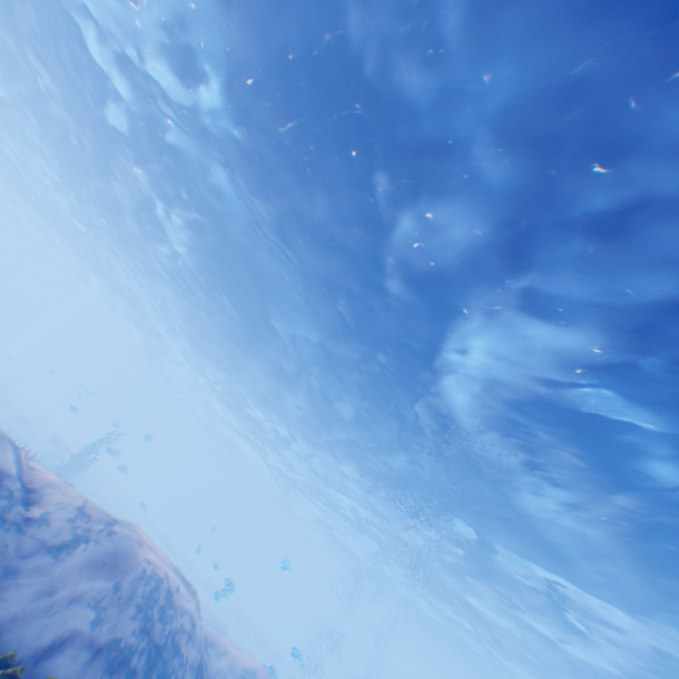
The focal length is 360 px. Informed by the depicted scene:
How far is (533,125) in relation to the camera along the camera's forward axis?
7054 millimetres

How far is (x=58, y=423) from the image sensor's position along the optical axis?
4324 cm

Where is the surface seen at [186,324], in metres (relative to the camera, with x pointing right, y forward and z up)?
(-12.77, 29.92, 1.22)

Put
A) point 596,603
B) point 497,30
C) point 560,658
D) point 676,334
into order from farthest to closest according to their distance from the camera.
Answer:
point 560,658, point 596,603, point 676,334, point 497,30

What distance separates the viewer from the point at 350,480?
2702 centimetres

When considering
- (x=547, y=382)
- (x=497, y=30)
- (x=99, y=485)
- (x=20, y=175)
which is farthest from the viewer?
(x=20, y=175)

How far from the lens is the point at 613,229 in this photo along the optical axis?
720 cm

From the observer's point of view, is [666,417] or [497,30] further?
[666,417]

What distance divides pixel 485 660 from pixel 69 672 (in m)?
42.7

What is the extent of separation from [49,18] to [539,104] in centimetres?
2091

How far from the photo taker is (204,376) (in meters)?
36.9

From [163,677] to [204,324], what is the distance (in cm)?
2377

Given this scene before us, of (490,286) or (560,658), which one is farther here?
(560,658)

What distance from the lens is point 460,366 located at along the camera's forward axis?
12293mm

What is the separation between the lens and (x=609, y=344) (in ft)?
28.2

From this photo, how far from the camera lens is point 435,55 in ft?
24.4

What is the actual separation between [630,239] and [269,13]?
10100mm

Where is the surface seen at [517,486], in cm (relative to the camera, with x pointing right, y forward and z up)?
(720, 1426, -599)

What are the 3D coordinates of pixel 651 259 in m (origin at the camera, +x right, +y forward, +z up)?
(6.25, 7.08, 1.59)

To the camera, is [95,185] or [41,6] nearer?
[41,6]

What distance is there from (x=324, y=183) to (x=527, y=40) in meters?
6.26

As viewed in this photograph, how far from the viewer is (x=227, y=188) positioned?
14.9 m

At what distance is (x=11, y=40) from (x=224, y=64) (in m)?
17.8
